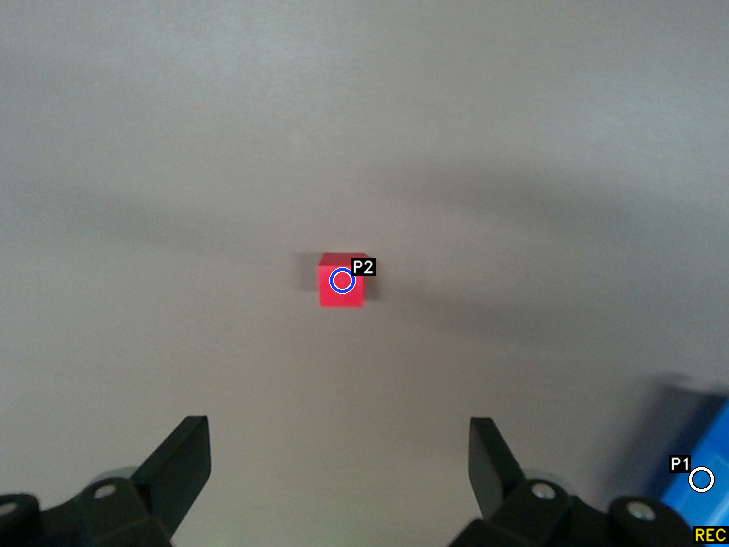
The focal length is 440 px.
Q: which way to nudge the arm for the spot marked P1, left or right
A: To grasp the spot marked P1, the jaws have to slide right.
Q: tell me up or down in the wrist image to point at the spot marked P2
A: From the wrist cam's viewpoint, getting the tool on the spot marked P2 means going up.
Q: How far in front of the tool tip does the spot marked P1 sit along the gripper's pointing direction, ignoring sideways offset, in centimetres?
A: Counting only the direction the gripper points, the spot marked P1 is ahead of the jaw tips by 19 cm.
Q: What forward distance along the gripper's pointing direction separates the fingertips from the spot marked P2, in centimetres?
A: Counting only the direction the gripper points, the spot marked P2 is ahead of the jaw tips by 18 cm.
